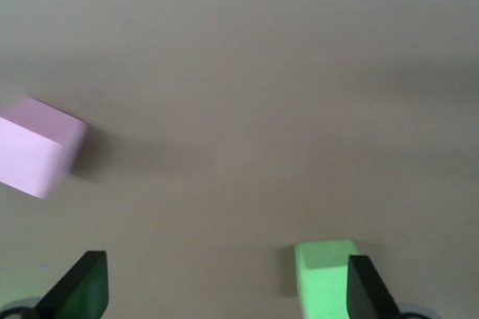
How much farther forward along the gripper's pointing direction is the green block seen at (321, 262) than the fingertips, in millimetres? About 237 millimetres.
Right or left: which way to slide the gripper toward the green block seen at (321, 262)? Right.
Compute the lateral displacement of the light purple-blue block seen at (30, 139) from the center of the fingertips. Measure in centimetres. 18.5 centimetres to the left.
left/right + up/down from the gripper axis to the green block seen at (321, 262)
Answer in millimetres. 78 millimetres to the right, 102 millimetres down.
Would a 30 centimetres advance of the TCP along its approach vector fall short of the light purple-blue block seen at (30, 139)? No.
